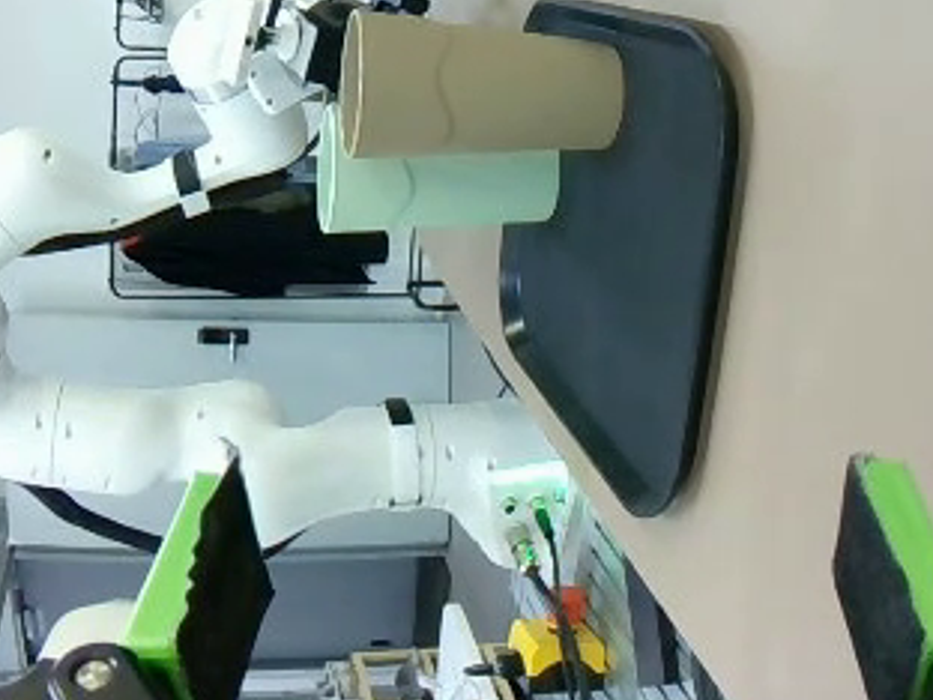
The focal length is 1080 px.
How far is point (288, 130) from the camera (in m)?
1.027
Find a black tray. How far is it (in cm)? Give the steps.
Position in the image: (611, 285)
Opposite edges: (591, 456), (641, 13)
Span in the image = √((641 - 591)² + (456 - 13)²) = 446 px
True span ≈ 26.3 cm
Distance = focal length · true span / span in the image = 1080 · 26.3 / 446 = 63.7 cm
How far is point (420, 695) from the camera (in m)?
3.460
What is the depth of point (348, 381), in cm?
465.6
